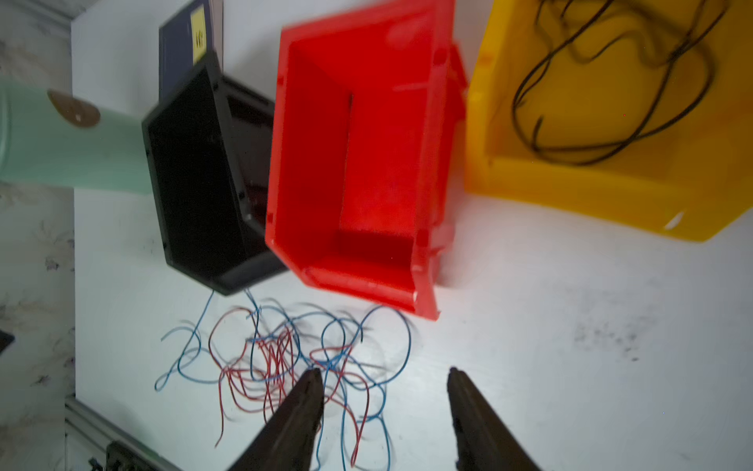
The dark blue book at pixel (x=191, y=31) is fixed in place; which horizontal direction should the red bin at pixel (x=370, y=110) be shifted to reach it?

left

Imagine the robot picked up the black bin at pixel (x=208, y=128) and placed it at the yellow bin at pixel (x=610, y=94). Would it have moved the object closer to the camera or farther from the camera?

closer

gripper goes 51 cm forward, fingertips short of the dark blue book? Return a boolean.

False

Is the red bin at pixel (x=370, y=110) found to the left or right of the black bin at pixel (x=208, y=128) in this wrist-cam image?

right

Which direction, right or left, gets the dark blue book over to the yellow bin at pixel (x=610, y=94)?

right

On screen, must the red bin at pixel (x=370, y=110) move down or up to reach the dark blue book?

up

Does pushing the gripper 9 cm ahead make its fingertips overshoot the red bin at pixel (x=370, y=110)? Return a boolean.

False

